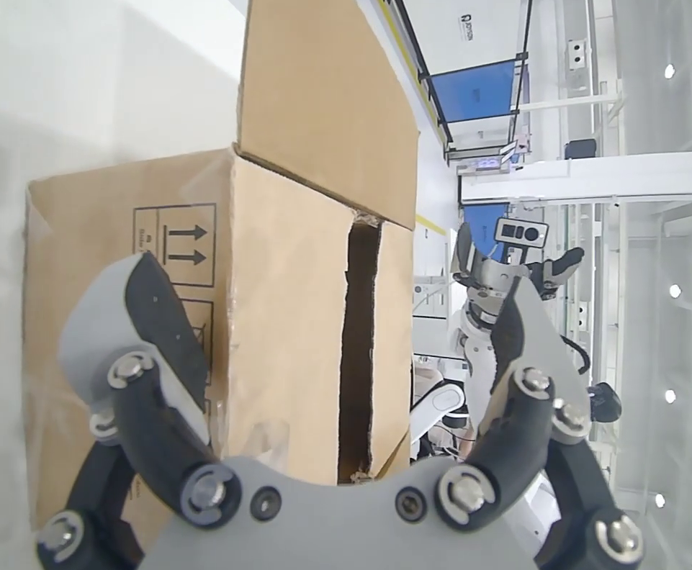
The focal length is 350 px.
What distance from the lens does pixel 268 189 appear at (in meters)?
0.14

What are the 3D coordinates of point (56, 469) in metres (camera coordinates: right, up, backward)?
(-0.162, -0.104, -0.186)

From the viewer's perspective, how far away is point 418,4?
2728mm

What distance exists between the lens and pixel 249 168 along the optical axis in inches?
5.12

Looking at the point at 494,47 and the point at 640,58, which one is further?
the point at 640,58

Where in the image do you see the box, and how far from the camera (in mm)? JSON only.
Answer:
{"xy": [295, 242], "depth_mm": 160}

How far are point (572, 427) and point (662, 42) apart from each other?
669.3 cm

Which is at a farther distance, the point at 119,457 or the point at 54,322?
the point at 54,322

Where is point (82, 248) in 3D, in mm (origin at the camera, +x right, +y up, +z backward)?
(-131, 18, -164)

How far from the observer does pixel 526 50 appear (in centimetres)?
320.8

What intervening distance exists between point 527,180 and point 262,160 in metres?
6.10

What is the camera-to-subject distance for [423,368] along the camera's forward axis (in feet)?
8.57

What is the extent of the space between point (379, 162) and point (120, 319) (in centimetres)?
21.4

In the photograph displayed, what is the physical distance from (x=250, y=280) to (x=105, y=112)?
7.93 inches

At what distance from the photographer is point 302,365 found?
170 mm

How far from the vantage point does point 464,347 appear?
51.1 centimetres

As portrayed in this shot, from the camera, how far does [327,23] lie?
0.17 m

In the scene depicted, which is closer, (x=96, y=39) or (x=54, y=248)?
(x=54, y=248)
